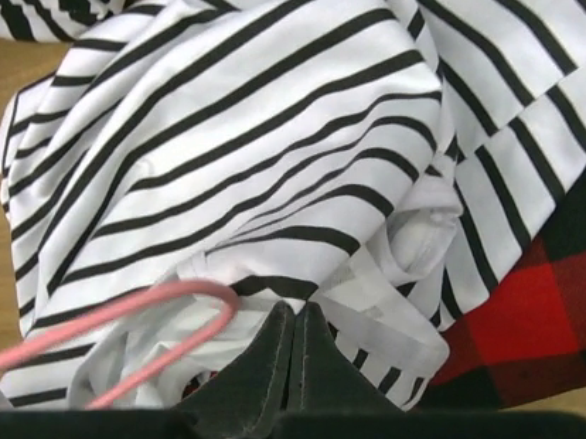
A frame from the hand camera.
**How far away does point x=477, y=126 sit from the point where this was shot?
1. 8.0 cm
2. 13.4 cm
3. 4.8 cm
4. 22.5 cm**
4

**How far away does point x=111, y=354 sit from the point where this was shot?
1. 10.3 cm
2. 42.3 cm
3. 26.4 cm
4. 16.5 cm**
3

**How far away does point x=404, y=357 sit from the point where this was shot?
1. 11.8 cm
2. 18.9 cm**
2

**How far away does point x=456, y=115 sit from the point where this was shot?
1. 32.7 cm
2. 22.7 cm
3. 47.1 cm**
2

**How far away does point x=398, y=349 sit from the point where this was shot?
1. 11.2 cm
2. 18.6 cm
3. 30.9 cm**
2

**How far away does point x=60, y=13 sit from the point where this was shot?
1. 32.8 cm
2. 15.1 cm**
1

